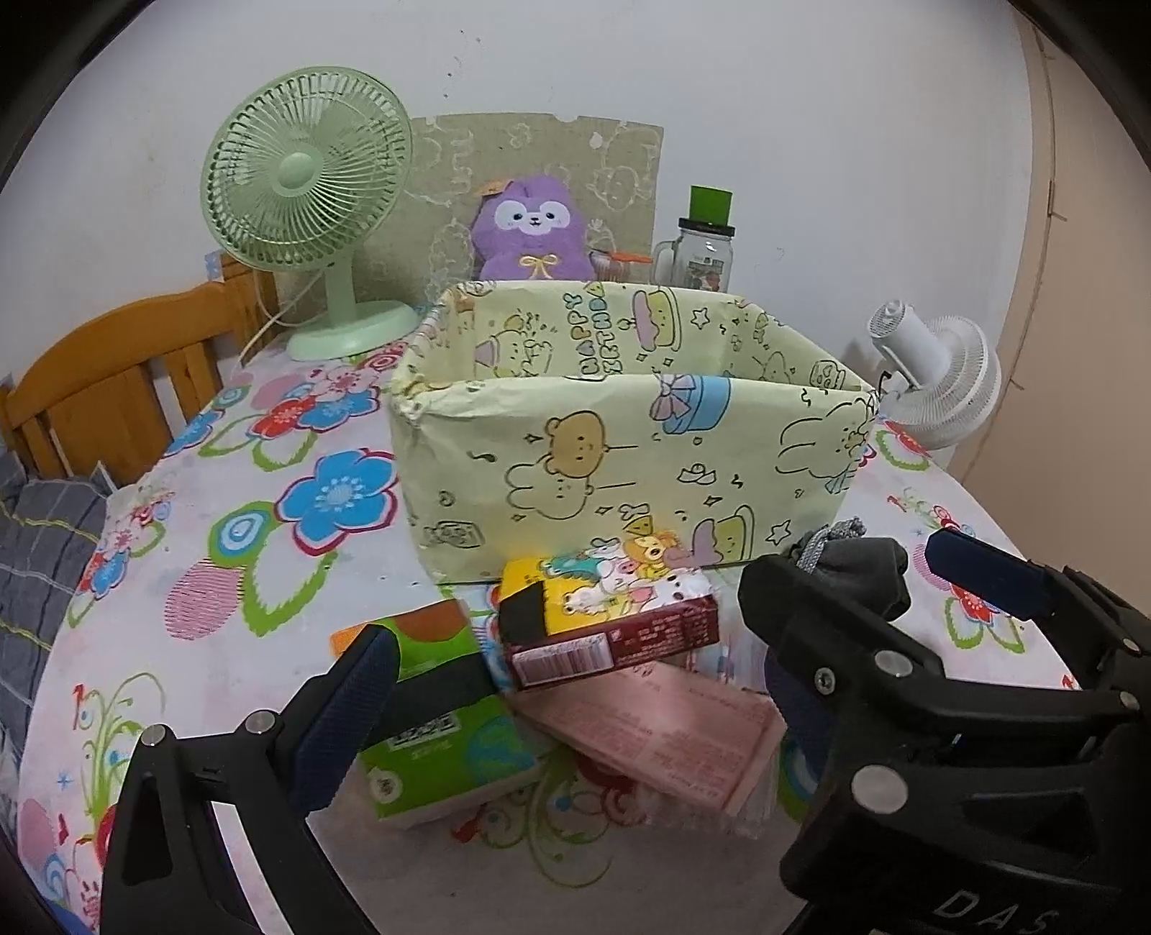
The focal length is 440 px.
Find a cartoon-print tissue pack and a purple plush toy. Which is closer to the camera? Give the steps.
Cartoon-print tissue pack: at (625, 602), depth ≈ 13.9 cm
Purple plush toy: at (529, 229), depth ≈ 44.1 cm
Depths: 13.9 < 44.1
Closer to the camera: cartoon-print tissue pack
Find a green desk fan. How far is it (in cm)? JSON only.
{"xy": [297, 186], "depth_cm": 25.2}
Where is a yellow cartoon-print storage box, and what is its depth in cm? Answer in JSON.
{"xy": [561, 417], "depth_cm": 13.5}
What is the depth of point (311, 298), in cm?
49.8
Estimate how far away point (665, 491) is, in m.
0.165
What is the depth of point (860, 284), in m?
0.653
